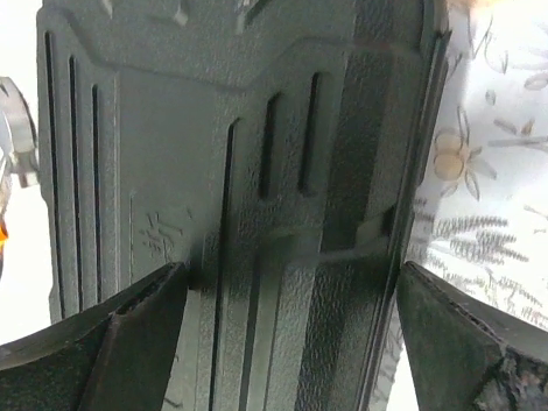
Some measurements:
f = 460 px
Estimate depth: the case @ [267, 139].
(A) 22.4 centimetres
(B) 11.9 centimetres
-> B
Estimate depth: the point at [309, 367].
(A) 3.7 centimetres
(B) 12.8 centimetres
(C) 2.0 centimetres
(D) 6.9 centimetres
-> B
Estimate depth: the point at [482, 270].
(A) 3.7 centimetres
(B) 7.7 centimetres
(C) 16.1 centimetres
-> C
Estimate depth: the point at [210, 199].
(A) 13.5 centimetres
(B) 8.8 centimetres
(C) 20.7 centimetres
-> A
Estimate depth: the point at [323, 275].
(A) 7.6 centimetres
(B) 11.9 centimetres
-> B
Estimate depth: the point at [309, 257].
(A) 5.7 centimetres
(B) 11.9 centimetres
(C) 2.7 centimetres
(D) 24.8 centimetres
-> B
